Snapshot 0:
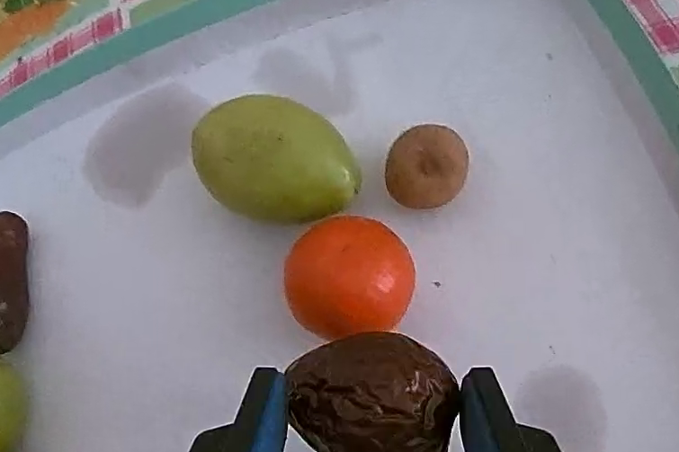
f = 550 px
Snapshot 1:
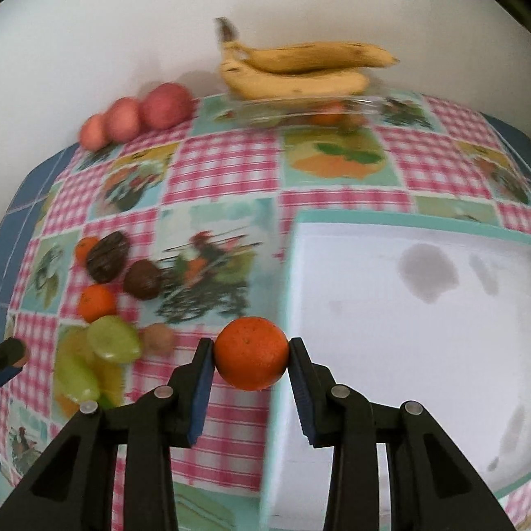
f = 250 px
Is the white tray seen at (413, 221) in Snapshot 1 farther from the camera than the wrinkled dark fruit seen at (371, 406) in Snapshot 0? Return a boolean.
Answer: true
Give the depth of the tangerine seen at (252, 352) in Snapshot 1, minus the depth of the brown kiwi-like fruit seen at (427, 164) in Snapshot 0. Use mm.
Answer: -55
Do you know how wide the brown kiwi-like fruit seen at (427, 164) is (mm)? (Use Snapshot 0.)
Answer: 25
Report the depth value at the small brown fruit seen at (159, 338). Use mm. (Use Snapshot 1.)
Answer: 174
